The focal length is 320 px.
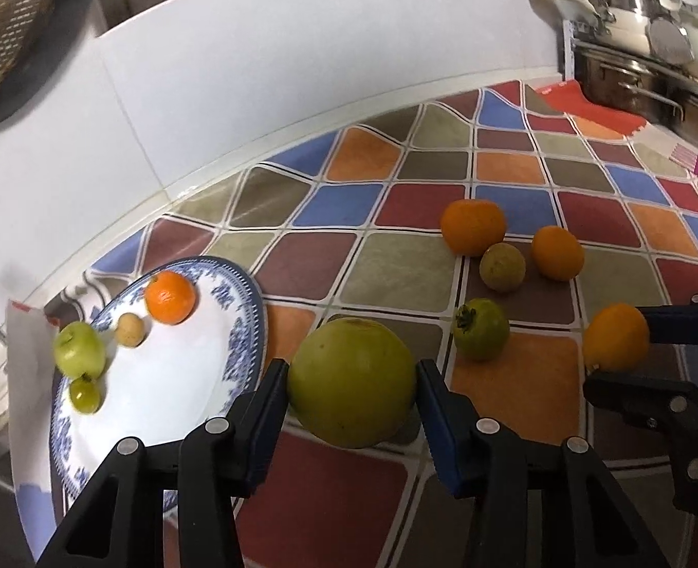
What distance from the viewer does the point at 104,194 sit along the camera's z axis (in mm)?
241

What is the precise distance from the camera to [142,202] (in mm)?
271

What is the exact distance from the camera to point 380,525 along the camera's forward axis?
0.336ft

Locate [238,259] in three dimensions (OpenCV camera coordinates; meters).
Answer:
(-0.093, -0.021, 0.255)

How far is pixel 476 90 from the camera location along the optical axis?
350 mm

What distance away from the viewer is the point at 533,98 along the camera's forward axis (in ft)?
1.206

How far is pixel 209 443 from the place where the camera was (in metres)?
0.065

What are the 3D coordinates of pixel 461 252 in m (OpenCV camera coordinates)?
(0.069, -0.020, 0.186)

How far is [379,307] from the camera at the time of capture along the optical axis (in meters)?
0.186

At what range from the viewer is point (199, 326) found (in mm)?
204

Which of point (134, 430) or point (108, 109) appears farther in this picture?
point (108, 109)

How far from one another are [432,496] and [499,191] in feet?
0.774

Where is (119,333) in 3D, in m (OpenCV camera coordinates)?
(-0.176, 0.037, 0.194)

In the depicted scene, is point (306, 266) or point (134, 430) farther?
point (306, 266)

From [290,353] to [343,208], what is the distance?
0.145 metres

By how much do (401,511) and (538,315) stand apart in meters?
0.124

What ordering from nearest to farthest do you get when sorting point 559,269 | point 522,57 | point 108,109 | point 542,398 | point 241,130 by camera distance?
point 542,398
point 559,269
point 108,109
point 241,130
point 522,57

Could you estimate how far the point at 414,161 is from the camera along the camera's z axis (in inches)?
12.13

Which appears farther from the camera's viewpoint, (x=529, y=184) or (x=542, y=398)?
(x=529, y=184)

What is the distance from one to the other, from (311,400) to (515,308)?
125 millimetres

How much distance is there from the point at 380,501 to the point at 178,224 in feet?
0.941

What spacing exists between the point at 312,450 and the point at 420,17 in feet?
1.478

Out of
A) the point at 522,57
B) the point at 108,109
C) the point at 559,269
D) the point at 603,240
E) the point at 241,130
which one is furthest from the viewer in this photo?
the point at 522,57
